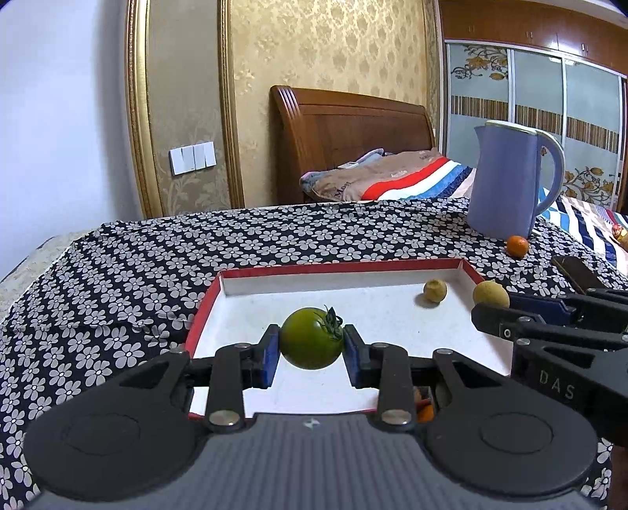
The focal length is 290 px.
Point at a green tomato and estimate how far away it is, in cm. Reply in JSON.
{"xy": [310, 335], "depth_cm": 13.3}
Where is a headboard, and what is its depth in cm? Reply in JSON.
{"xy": [328, 128], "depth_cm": 133.4}
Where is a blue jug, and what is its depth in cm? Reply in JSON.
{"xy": [504, 206], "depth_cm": 47.7}
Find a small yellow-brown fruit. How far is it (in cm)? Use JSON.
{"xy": [491, 293], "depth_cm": 16.9}
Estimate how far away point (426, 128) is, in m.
2.28
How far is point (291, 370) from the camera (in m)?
0.26
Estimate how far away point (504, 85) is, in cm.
233.9
